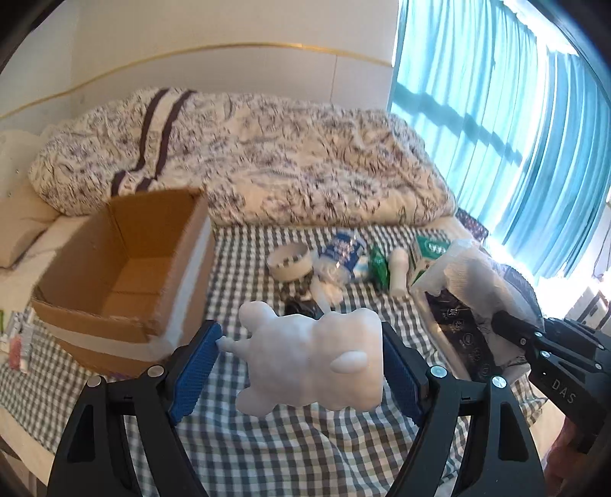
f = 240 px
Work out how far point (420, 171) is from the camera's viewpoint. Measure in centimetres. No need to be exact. 57 cm.
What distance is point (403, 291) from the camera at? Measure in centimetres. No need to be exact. 39 cm.
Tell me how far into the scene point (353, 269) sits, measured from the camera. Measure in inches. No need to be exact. 17 in.
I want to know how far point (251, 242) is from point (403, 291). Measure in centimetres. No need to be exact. 32 cm.
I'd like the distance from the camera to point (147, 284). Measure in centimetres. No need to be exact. 38 cm.
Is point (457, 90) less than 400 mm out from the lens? No.
